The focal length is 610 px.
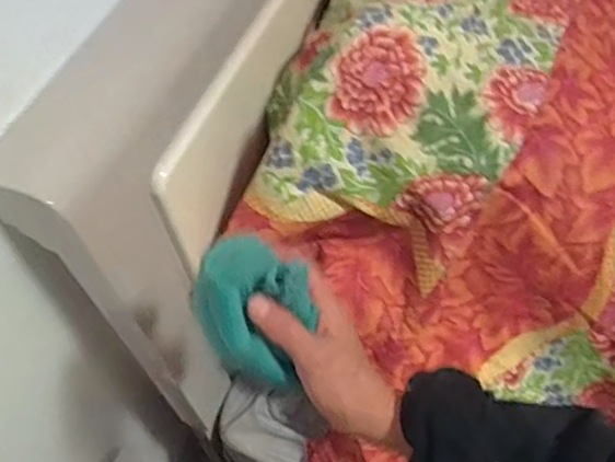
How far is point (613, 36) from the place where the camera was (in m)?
0.78

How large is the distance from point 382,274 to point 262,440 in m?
0.35

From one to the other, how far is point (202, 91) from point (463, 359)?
448mm

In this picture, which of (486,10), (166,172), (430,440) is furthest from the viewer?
(486,10)

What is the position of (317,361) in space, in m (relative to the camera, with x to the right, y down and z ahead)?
(0.007, 0.090, 0.419)

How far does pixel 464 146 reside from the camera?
66.8 cm

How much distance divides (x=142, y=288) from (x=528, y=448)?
1.345 ft

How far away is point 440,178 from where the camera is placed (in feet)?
2.18

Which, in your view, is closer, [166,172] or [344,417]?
[344,417]

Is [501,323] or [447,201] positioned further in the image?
[501,323]

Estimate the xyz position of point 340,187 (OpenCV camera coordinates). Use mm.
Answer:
(38, -49, 689)

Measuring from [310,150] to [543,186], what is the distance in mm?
263

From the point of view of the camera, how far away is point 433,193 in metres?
0.66

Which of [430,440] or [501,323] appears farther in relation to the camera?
[501,323]

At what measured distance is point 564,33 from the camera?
0.74 meters

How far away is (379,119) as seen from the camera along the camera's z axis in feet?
2.23

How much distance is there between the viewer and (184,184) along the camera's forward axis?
0.73 meters

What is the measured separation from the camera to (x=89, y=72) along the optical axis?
0.59 metres

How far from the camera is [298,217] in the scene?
70.4 centimetres

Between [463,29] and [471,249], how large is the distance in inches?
10.18

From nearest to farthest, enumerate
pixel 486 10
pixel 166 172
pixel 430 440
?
pixel 430 440 < pixel 166 172 < pixel 486 10

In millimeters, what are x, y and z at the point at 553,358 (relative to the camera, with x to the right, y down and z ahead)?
(319, 166, 790)

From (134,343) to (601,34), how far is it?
2.252 ft
